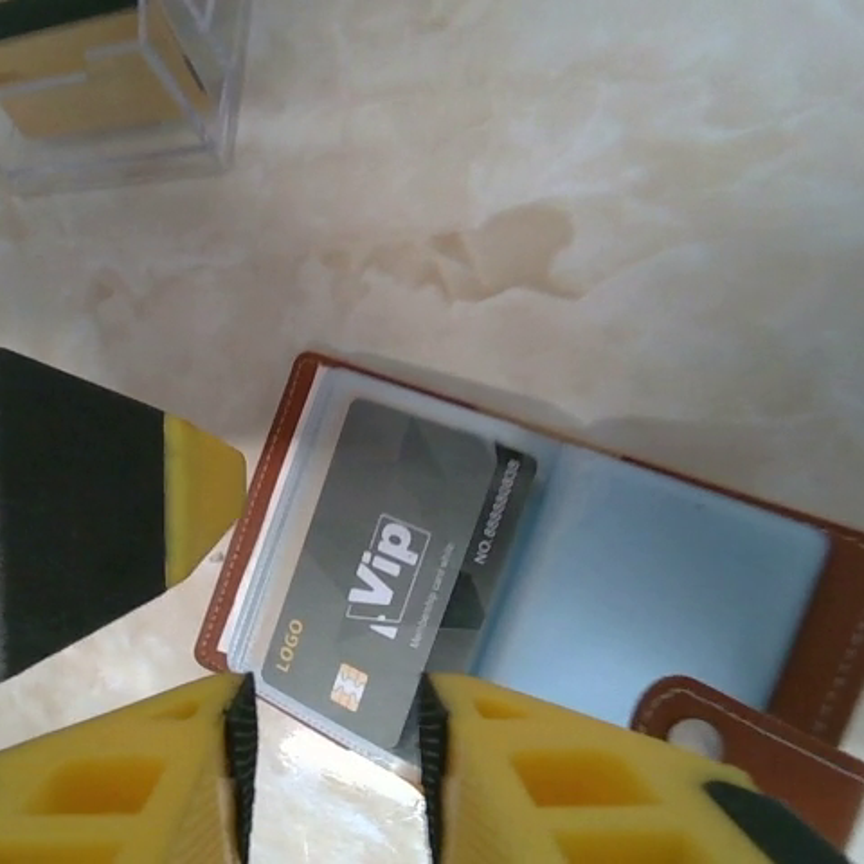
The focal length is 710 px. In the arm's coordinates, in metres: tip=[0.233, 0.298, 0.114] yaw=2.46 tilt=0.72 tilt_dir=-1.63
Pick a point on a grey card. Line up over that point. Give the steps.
Grey card: pixel (389, 558)
Spot straight below the gripper: (509, 618)
Error right in the picture ≈ -0.031 m
Error up in the picture ≈ 0.014 m
Picture right, in the arm's axes = (cos(yaw), sin(yaw)) = (cos(2.46), sin(2.46)) = (-0.777, 0.630)
Picture up, in the arm's axes = (-sin(yaw), cos(yaw)) = (-0.630, -0.777)
Move = error right * picture right + error up * picture up = -0.031 * (-0.777, 0.630) + 0.014 * (-0.630, -0.777) = (0.015, -0.030) m
Target = tip + move = (0.233, 0.298) + (0.015, -0.030) = (0.248, 0.268) m
Length of the move = sqrt(0.015^2 + (-0.030)^2) = 0.034 m
Already lined up (within 0.02 m)? 0.034 >= 0.02, so no
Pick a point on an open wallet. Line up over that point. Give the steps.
Open wallet: pixel (659, 585)
Spot straight below the gripper: (509, 618)
Error right in the picture ≈ 0.035 m
Error up in the picture ≈ 0.009 m
Picture right, in the arm's axes = (cos(yaw), sin(yaw)) = (cos(2.46), sin(2.46)) = (-0.777, 0.630)
Picture up, in the arm's axes = (-sin(yaw), cos(yaw)) = (-0.630, -0.777)
Move = error right * picture right + error up * picture up = 0.035 * (-0.777, 0.630) + 0.009 * (-0.630, -0.777) = (-0.033, 0.015) m
Target = tip + move = (0.233, 0.298) + (-0.033, 0.015) = (0.200, 0.313) m
Length of the move = sqrt((-0.033)^2 + 0.015^2) = 0.036 m
Already lined up (within 0.02 m)? 0.036 >= 0.02, so no
